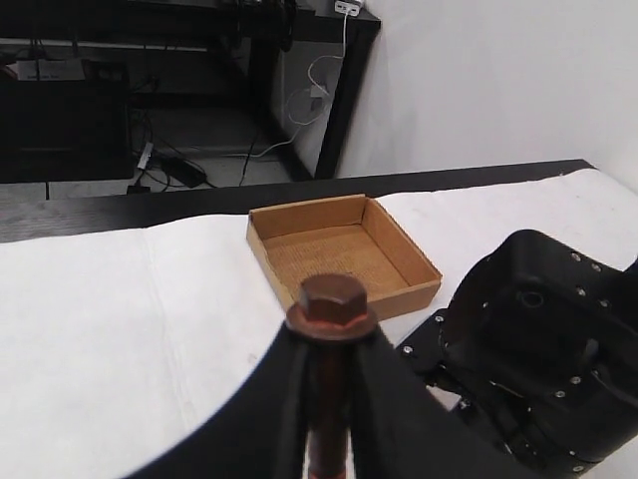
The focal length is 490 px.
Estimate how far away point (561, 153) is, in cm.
93.0
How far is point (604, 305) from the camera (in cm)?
22.2
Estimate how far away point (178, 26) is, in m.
1.169
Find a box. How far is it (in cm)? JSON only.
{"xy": [409, 291], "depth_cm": 47.7}
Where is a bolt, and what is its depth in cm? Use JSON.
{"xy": [331, 300], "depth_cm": 10.2}
